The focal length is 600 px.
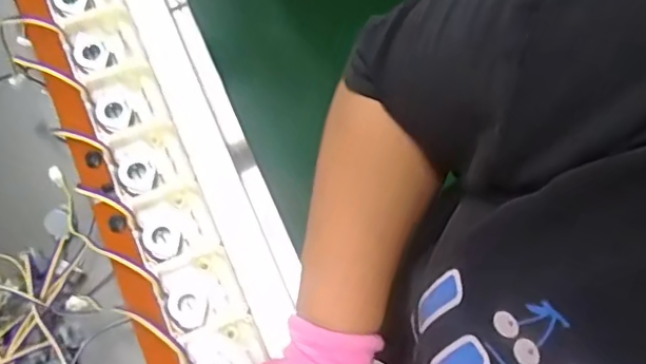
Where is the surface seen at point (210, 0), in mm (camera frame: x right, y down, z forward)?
(-304, -482, 1626)

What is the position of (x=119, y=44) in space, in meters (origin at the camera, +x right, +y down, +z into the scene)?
(-0.154, -0.102, 0.453)

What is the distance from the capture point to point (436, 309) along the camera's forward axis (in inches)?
10.97

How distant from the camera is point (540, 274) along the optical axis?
0.225 m

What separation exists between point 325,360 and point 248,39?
1445mm

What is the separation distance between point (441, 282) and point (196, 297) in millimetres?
183

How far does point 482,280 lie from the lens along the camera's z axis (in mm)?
253

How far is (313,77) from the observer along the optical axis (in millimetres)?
1747

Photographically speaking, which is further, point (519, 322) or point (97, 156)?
point (97, 156)

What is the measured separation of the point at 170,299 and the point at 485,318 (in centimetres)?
22.0

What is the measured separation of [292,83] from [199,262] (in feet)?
4.472

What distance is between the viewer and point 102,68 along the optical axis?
1.441 feet

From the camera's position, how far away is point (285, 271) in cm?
53.6

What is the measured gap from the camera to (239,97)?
1.674m

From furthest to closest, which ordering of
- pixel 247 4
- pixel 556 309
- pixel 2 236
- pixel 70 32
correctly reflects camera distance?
1. pixel 247 4
2. pixel 2 236
3. pixel 70 32
4. pixel 556 309

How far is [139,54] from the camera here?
45.2 cm

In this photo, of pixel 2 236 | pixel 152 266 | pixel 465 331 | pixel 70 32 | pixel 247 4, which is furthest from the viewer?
pixel 247 4

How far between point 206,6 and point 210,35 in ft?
0.241

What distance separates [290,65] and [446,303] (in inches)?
59.36

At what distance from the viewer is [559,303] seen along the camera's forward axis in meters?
0.220

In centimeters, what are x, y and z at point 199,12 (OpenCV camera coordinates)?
(-33.0, -44.9, 161.3)

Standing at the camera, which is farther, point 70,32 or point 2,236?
point 2,236

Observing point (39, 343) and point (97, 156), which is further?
point (39, 343)
